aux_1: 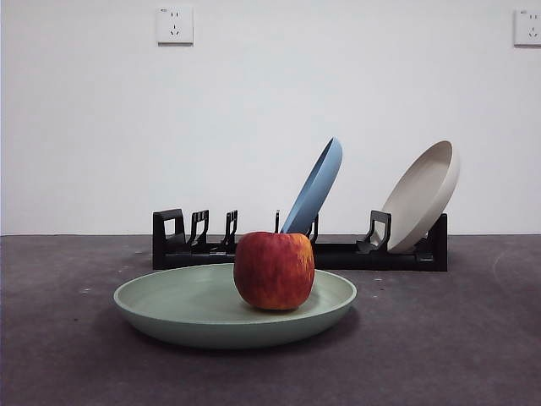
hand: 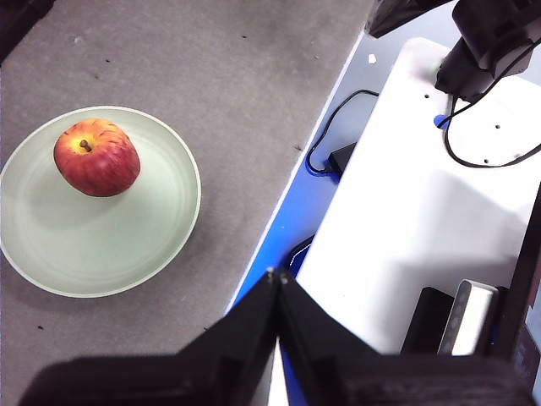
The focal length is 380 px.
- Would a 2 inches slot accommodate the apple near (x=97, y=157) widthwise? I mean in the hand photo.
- No
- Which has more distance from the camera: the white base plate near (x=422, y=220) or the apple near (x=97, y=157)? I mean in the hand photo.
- The white base plate
